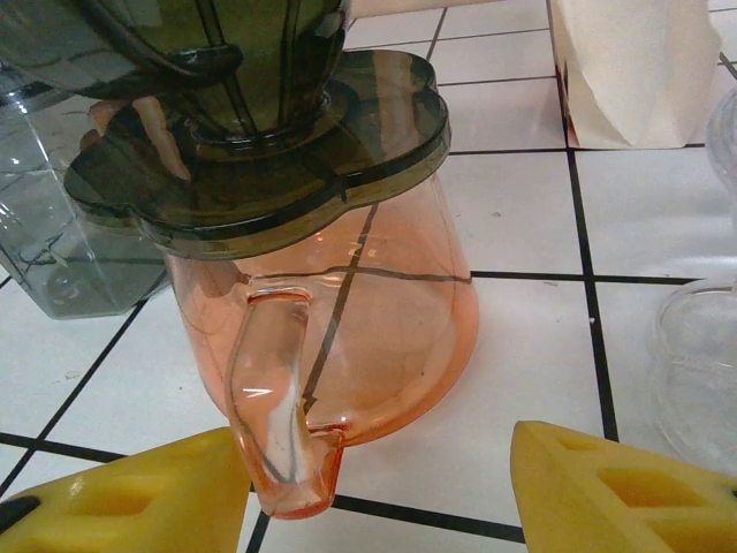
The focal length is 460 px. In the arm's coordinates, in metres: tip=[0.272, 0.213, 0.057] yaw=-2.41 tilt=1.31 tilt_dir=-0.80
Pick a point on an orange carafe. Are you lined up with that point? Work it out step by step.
Orange carafe: at (392, 323)
Where the gripper would land if lowered vertically: (409, 536)
Error right in the picture ≈ -0.001 m
Error up in the picture ≈ 0.078 m
Picture right, in the arm's axes = (cos(yaw), sin(yaw)) = (cos(-2.41), sin(-2.41)) = (-0.744, -0.668)
Picture up, in the arm's axes = (-sin(yaw), cos(yaw)) = (0.668, -0.744)
Move = error right · picture right + error up · picture up = -0.001 · (-0.744, -0.668) + 0.078 · (0.668, -0.744) = (0.053, -0.057) m
Goal = tip + move = (0.272, 0.213) + (0.053, -0.057) = (0.325, 0.156) m
Length of the move = √(0.053² + (-0.057)²) = 0.078 m
Lined up (within 0.02 m)? 0.078 ≥ 0.02, so no
